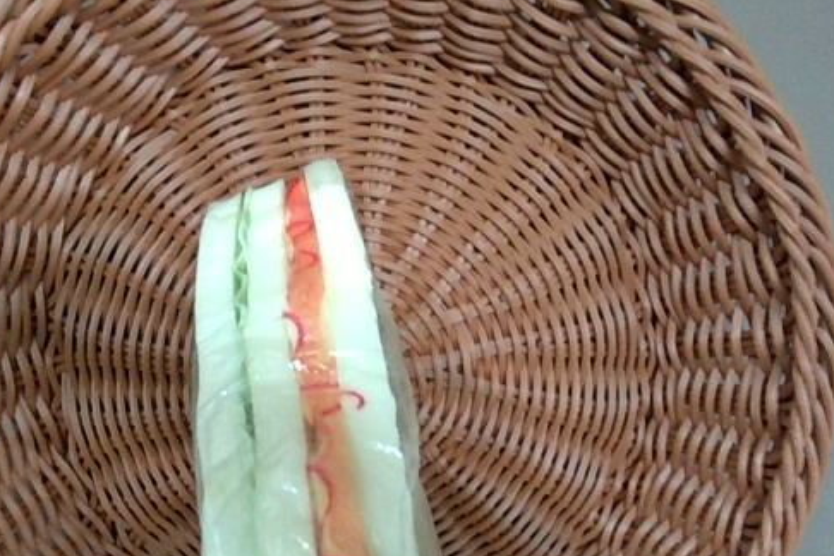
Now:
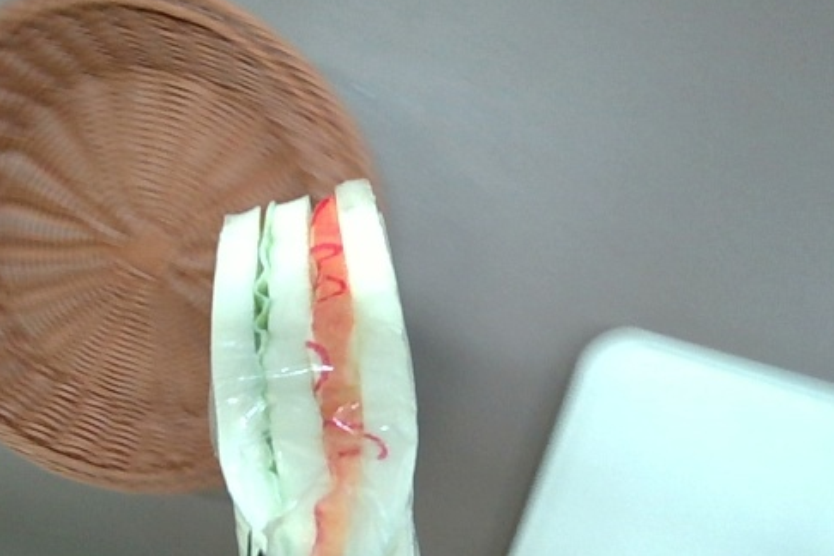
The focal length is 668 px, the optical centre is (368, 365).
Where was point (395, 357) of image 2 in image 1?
moved
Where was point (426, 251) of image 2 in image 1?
hidden
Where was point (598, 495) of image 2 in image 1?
out of view
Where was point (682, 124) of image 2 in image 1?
out of view
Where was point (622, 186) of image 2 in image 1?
out of view
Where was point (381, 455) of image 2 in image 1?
moved
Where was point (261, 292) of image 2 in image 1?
moved
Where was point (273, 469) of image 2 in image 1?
moved
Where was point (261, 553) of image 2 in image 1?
on the gripper
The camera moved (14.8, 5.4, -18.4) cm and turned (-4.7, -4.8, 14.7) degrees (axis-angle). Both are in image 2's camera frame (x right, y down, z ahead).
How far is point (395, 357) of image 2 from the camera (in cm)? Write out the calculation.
In image 1: it moved, so can't triangulate
Depth by eye ≈ 15.3 cm
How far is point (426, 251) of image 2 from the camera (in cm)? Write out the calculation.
In image 1: hidden, so can't triangulate
Depth by eye ≈ 43.3 cm
